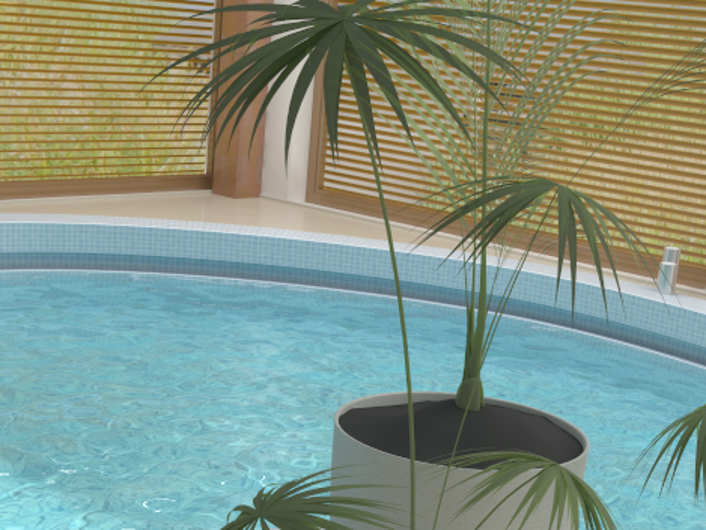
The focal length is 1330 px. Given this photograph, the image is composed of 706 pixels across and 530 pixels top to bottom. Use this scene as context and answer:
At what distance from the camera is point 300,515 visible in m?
2.45

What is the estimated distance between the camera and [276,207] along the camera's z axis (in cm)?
1137

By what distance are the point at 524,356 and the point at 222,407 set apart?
2292mm

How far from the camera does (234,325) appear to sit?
8140mm

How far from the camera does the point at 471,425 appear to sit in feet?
10.8

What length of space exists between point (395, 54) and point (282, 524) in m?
0.91

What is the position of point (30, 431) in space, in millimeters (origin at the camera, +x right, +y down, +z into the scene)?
(-1414, 733, 5878)

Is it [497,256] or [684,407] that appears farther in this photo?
[497,256]

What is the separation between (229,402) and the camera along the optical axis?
655 cm

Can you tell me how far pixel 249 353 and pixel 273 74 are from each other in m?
5.51

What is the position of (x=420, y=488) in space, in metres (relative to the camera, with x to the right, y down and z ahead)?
(0.16, 0.53, 3.12)

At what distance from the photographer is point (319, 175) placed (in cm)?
1170

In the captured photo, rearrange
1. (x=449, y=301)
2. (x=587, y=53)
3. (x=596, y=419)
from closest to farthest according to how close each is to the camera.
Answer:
1. (x=596, y=419)
2. (x=449, y=301)
3. (x=587, y=53)

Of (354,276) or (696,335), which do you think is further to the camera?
(354,276)

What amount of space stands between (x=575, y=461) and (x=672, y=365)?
201 inches

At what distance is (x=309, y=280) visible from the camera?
9.56 meters

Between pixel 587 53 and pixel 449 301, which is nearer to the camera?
pixel 449 301

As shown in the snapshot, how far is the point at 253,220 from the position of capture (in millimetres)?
10552

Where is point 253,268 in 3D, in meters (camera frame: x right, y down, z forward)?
(-0.71, 0.03, 9.58)

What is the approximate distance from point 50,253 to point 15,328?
1773 millimetres

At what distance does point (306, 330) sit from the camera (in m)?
8.19

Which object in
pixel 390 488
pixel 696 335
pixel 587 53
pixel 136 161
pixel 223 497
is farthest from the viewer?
pixel 136 161

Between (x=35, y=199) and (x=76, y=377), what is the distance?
3971 millimetres
